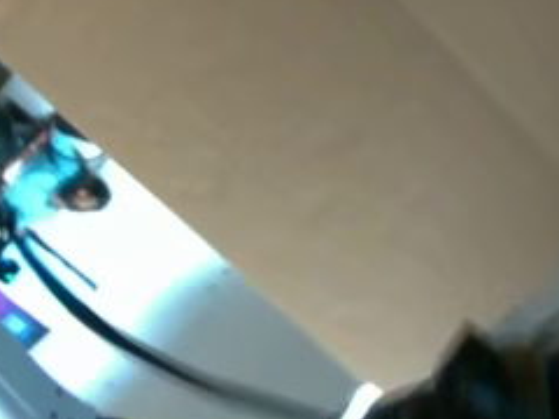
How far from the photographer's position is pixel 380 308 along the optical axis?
1.033m

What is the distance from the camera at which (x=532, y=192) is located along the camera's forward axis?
97.0 cm

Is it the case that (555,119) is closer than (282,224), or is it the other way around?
(555,119)

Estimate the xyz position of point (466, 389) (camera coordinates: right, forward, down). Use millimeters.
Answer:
(91, 368, 87)

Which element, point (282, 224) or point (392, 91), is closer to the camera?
point (392, 91)

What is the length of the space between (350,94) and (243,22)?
6.33 inches

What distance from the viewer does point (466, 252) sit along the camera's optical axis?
1001 millimetres

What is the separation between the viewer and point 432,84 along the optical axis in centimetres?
94.1

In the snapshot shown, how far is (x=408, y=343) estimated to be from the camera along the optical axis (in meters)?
1.045

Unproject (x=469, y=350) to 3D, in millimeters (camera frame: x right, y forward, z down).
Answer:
(95, 381, 71)

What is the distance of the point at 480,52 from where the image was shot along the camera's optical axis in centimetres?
92.3

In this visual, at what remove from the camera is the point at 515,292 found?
3.319 feet

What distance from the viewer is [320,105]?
95.8 cm

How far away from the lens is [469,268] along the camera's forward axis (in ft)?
3.307

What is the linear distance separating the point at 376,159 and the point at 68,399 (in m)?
0.565

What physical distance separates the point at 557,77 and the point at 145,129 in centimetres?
52.3

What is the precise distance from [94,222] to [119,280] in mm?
318

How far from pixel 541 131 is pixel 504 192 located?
0.294 ft

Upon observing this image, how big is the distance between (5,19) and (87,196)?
9.726 feet

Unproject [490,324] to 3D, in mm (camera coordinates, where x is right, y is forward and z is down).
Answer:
(286, 1028, 156)
